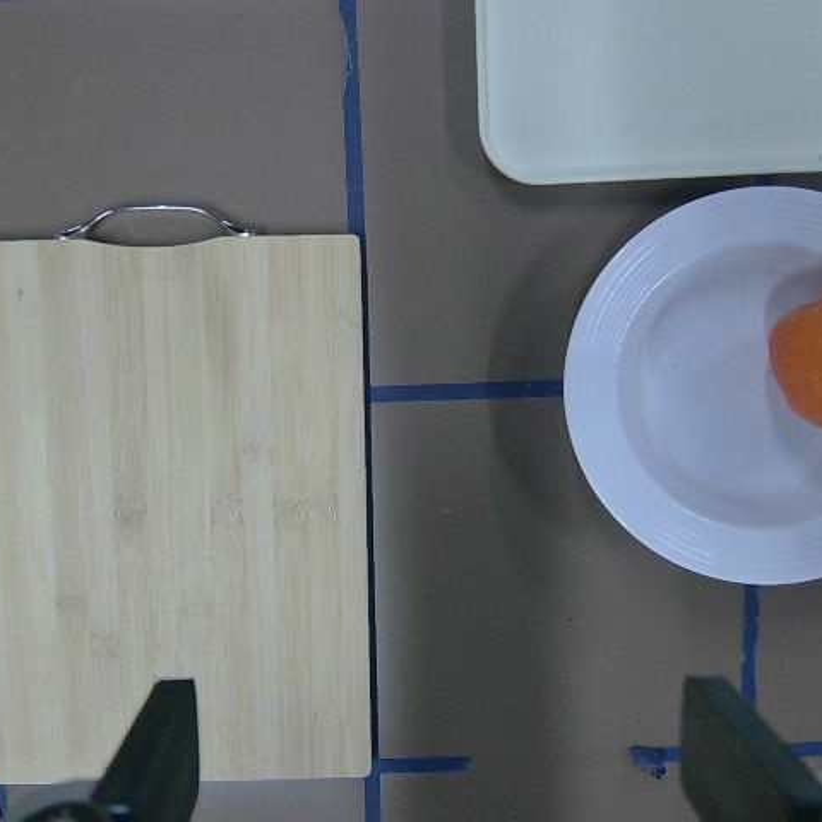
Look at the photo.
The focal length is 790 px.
Question: The plate seen at (696, 452), left of the hand or right of it?
[a] left [b] right
Answer: b

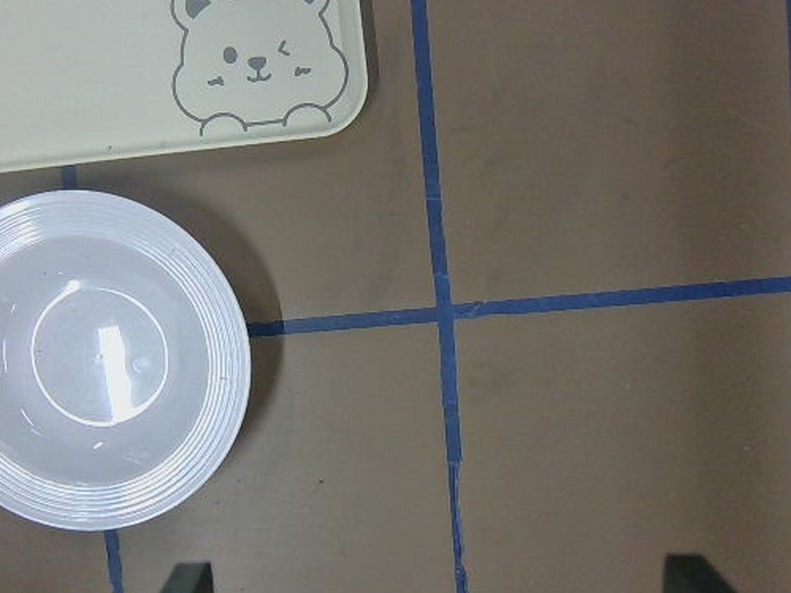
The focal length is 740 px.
Question: The plate seen at (81, 340), left of the hand or right of it?
[a] right [b] left
Answer: b

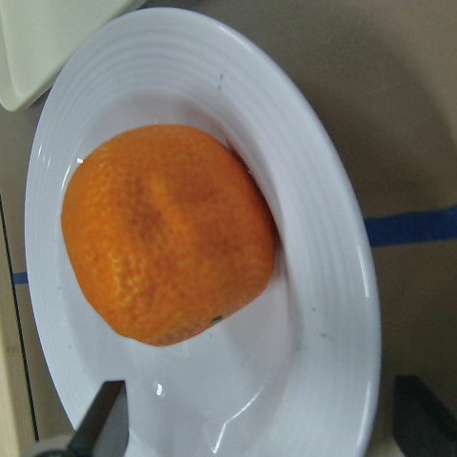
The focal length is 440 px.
Question: The orange seen at (168, 228), left of the hand or right of it?
[a] right [b] left
Answer: b

